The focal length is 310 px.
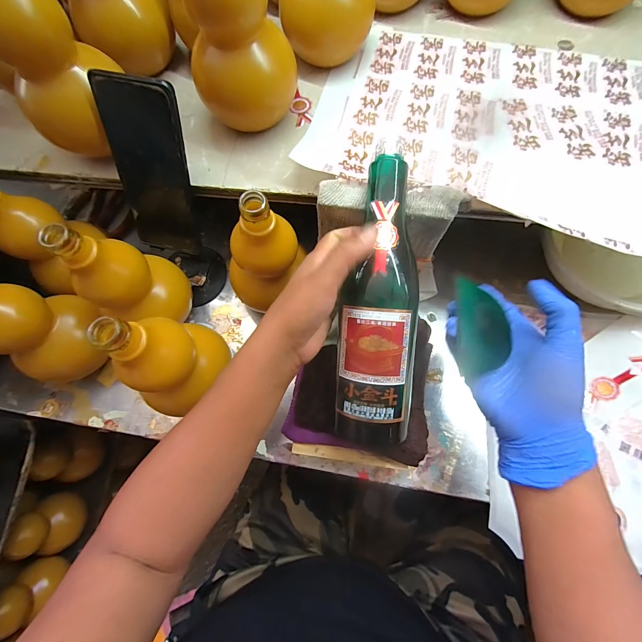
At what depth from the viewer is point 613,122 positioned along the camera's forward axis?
324mm

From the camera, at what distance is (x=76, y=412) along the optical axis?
0.379 m

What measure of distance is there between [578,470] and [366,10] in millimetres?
471

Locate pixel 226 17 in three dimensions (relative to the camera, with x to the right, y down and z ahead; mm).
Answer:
(-78, -251, 254)

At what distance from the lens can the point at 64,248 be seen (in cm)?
25.0

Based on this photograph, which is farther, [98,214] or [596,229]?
[98,214]

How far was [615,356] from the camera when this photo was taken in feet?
1.178

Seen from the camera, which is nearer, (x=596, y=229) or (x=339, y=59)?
(x=596, y=229)

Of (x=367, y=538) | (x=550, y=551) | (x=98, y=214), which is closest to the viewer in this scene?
(x=550, y=551)

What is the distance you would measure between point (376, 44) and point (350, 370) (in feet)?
1.308

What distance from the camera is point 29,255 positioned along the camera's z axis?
357mm

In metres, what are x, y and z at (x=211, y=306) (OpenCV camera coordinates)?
(-0.150, -0.020, 0.422)

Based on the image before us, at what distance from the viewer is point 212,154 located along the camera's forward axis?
33.5cm

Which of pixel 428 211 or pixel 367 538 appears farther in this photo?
pixel 367 538

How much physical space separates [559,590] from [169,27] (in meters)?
0.634

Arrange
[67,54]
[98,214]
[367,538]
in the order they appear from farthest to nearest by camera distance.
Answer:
1. [367,538]
2. [98,214]
3. [67,54]

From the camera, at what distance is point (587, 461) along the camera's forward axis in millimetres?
214

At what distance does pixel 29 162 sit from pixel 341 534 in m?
0.627

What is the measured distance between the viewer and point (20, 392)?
0.398m

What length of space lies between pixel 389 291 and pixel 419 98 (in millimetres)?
246

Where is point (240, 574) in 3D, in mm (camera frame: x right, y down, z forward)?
(-102, 321, 390)

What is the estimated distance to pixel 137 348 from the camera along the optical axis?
24.4cm

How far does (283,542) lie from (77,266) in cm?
40.4
